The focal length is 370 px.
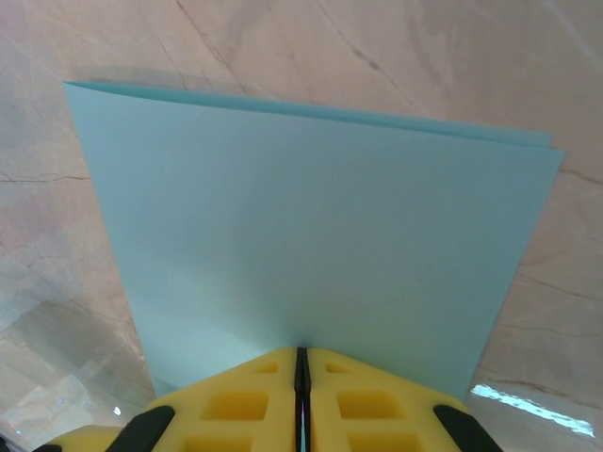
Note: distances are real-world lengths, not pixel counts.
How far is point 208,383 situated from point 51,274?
9.7cm

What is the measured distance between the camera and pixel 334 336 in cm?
8.4

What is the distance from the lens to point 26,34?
8.3 cm

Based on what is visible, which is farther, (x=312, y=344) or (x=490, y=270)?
(x=312, y=344)

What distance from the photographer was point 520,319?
63mm

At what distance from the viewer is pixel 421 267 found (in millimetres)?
66

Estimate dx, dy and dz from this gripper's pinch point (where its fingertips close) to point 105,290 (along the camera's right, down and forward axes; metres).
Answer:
(-0.065, -0.014, 0.028)

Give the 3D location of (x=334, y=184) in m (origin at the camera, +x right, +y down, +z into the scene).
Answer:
(0.007, -0.008, 0.066)

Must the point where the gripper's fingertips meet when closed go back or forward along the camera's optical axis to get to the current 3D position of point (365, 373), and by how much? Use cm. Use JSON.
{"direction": "back", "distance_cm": 1.9}

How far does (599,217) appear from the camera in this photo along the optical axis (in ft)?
0.17

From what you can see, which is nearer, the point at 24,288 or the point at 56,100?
the point at 56,100

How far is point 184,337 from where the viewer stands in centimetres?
11.2

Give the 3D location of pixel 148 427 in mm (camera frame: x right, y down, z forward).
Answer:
(-23, 31, 57)

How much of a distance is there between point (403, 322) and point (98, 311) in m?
0.11

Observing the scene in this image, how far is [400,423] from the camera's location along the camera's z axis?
5.7 cm

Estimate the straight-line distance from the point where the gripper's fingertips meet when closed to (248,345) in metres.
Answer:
0.02

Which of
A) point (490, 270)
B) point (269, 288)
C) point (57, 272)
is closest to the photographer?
point (490, 270)

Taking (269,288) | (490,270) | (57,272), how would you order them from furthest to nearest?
(57,272) → (269,288) → (490,270)

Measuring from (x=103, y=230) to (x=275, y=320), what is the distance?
5.7 centimetres

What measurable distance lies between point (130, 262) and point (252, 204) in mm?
50

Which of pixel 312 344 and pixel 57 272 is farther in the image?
pixel 57 272

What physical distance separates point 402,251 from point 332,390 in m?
0.03

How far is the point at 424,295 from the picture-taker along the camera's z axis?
0.226ft

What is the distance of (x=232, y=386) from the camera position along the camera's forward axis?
0.07 meters

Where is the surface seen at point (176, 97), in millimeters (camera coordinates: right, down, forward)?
(-24, -26, 73)

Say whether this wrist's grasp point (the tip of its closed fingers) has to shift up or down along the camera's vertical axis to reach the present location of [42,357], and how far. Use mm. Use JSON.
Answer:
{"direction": "down", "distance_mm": 28}

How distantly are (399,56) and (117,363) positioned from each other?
14.6 centimetres
